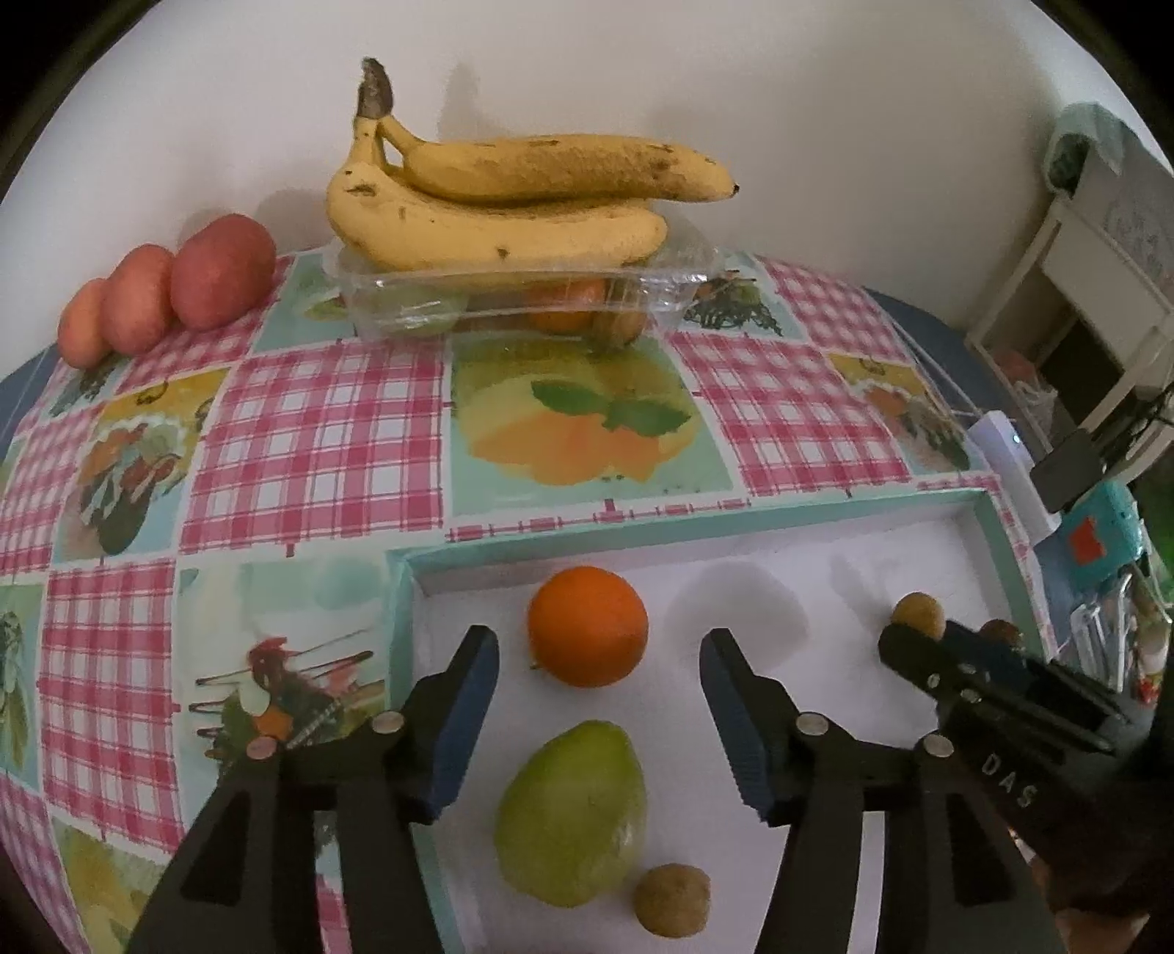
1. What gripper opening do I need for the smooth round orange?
3.5 centimeters
